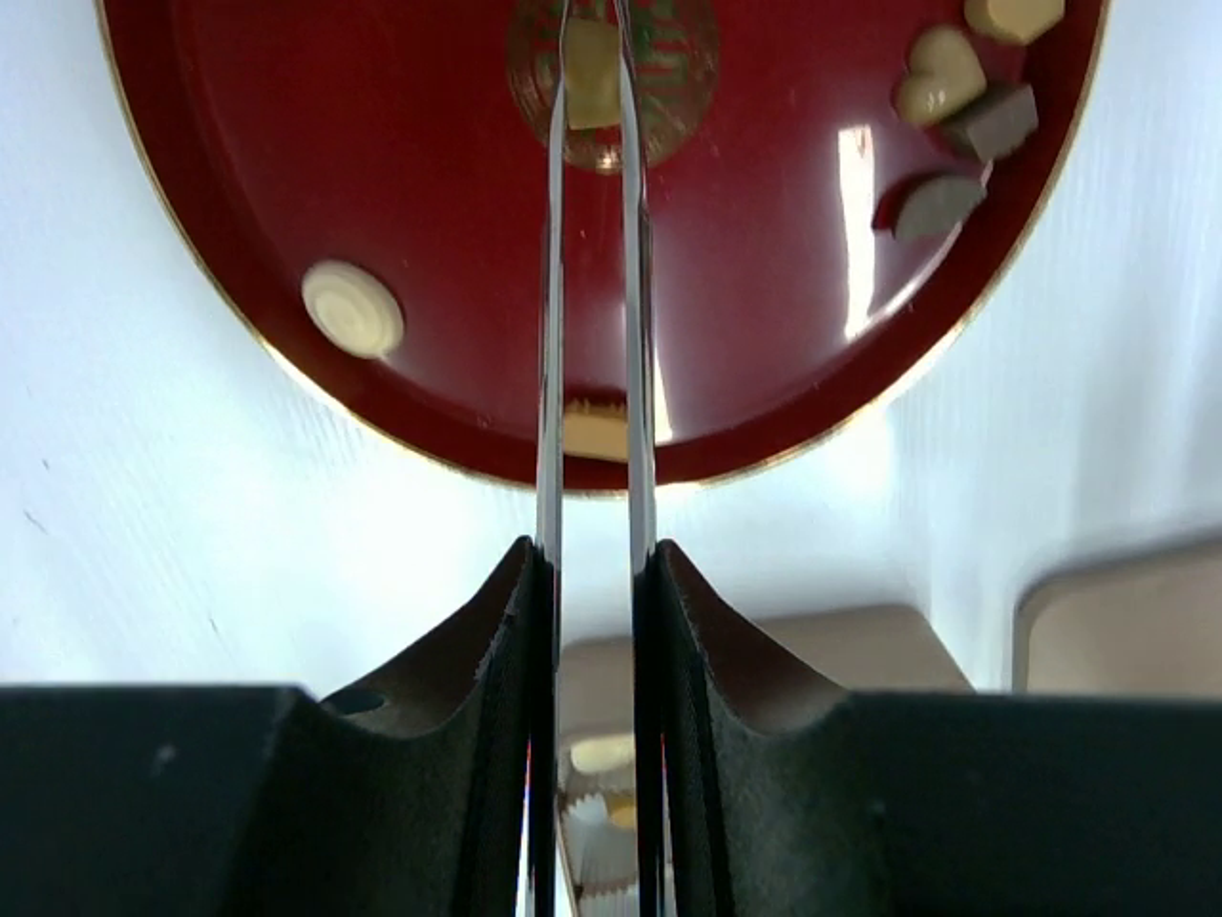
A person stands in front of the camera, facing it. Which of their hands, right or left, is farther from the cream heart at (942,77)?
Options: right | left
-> right
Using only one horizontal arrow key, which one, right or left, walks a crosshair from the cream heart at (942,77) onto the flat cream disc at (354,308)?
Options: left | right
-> left
